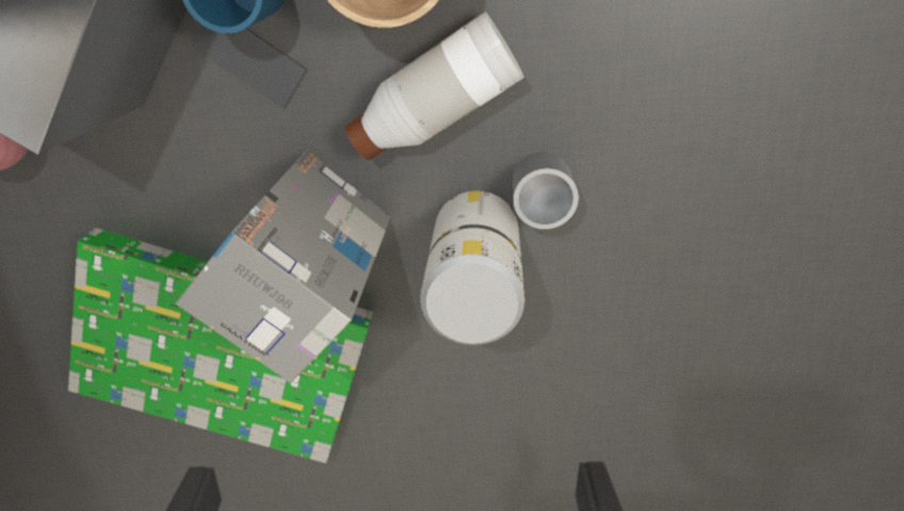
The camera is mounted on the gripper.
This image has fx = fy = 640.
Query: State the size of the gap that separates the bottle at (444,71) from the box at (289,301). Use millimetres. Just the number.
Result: 36
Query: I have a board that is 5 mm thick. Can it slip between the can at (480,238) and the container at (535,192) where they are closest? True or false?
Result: true
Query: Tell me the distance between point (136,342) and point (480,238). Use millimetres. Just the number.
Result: 328
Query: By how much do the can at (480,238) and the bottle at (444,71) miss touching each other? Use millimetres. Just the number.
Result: 53
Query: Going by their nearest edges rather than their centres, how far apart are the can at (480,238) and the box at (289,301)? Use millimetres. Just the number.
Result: 36
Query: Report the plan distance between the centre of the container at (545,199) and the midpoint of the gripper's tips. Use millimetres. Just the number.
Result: 82
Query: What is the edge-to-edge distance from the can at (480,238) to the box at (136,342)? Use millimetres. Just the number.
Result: 86
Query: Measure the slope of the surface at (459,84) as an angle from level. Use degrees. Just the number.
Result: 5
